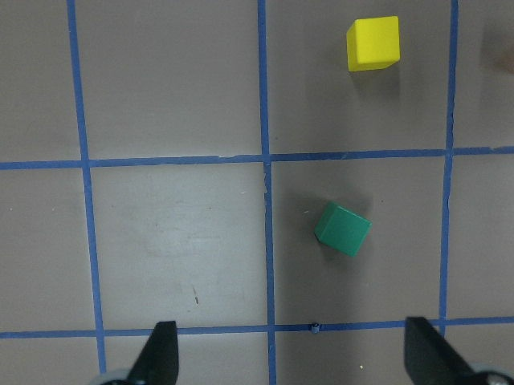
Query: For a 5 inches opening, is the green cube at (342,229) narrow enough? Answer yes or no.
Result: yes
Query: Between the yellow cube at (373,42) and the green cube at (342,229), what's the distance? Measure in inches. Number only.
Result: 8.7
